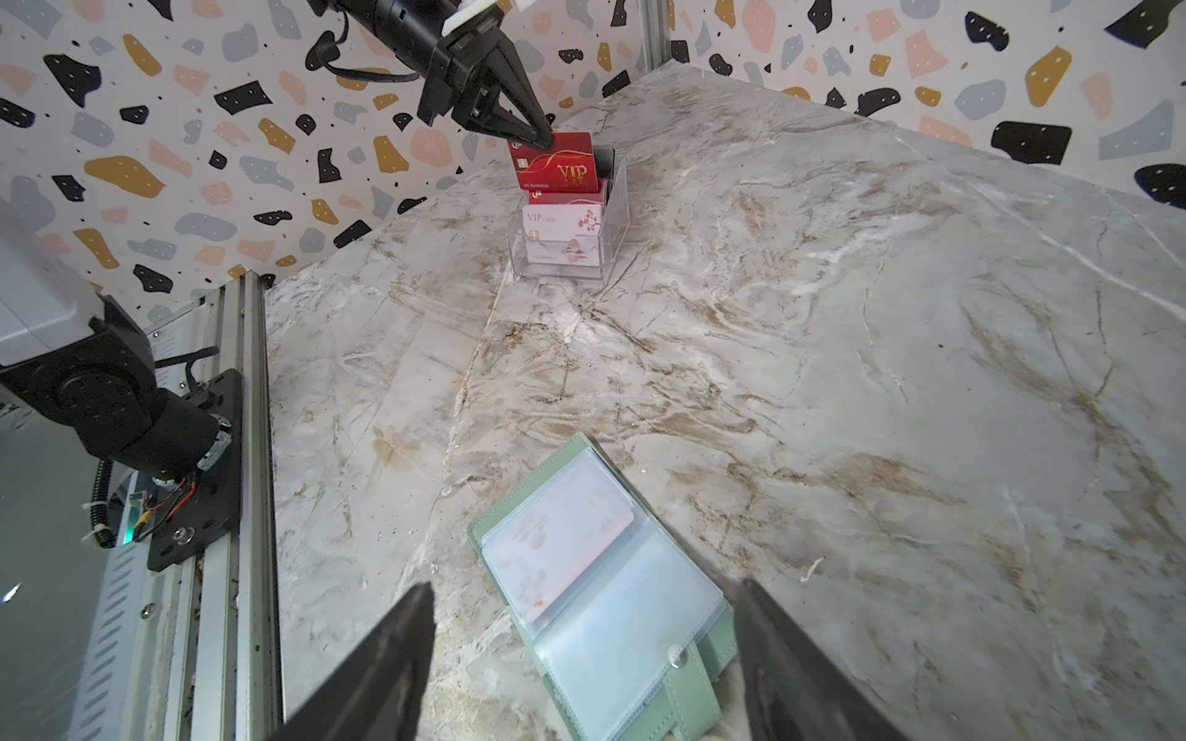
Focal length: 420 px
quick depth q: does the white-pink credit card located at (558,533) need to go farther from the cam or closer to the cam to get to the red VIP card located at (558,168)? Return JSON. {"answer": "farther"}
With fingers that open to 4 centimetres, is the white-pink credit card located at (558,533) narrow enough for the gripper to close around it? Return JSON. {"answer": false}
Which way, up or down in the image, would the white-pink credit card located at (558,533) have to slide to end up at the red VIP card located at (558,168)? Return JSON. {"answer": "up"}
